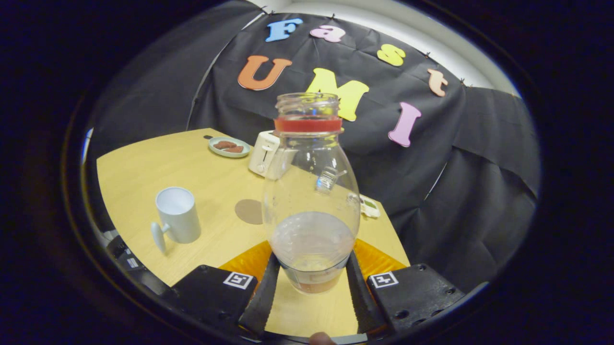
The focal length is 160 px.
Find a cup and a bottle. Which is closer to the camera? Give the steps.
Cup: at (188, 231), depth ≈ 22.1 cm
Bottle: at (310, 195), depth ≈ 8.1 cm
Depths: 8.1 < 22.1
Answer: bottle
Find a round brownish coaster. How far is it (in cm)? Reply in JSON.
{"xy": [248, 209], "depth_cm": 39.4}
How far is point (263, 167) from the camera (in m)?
0.54
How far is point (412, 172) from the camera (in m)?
0.81
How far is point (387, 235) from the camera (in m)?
0.47
